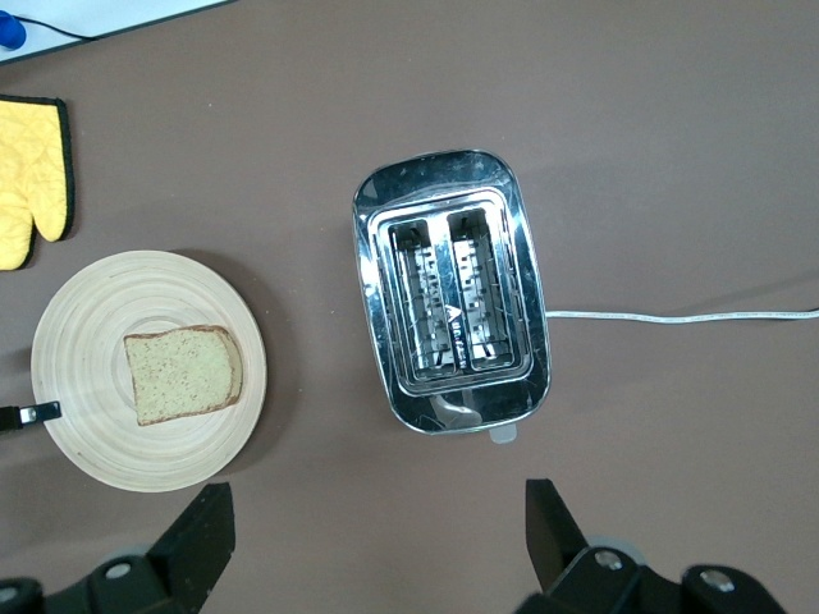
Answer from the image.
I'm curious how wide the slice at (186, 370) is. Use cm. 13.4
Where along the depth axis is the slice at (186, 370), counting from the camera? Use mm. 614
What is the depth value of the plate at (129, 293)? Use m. 0.628
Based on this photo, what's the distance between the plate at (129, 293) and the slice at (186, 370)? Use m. 0.125
